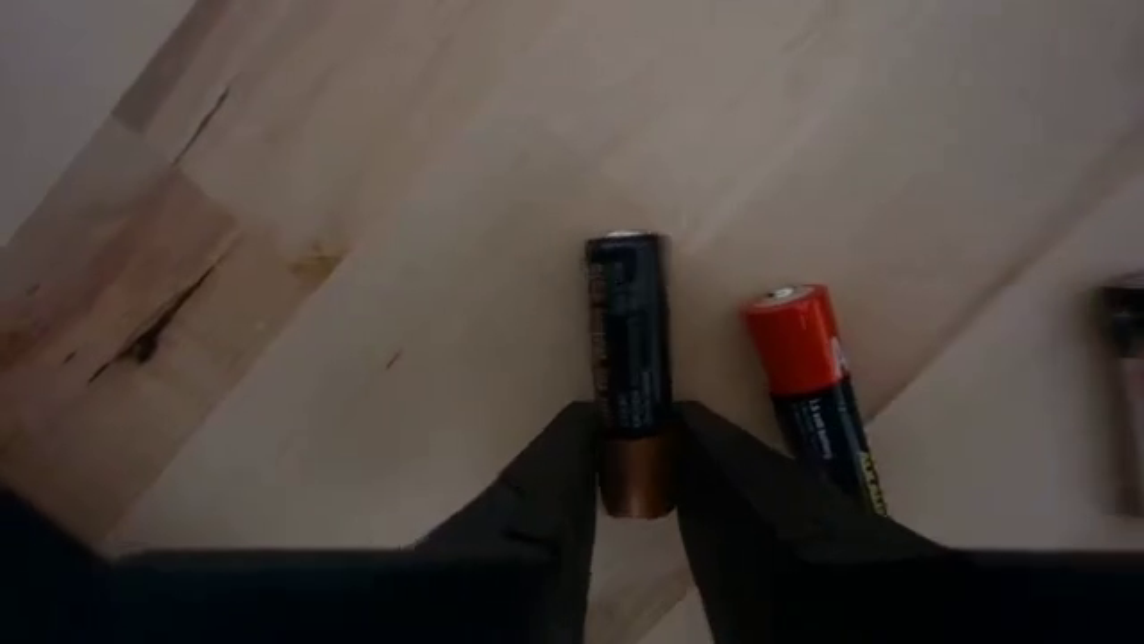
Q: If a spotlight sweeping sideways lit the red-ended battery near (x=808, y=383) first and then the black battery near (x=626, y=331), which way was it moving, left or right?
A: Left
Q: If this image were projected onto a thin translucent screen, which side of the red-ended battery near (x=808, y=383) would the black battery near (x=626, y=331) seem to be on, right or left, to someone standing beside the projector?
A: Left
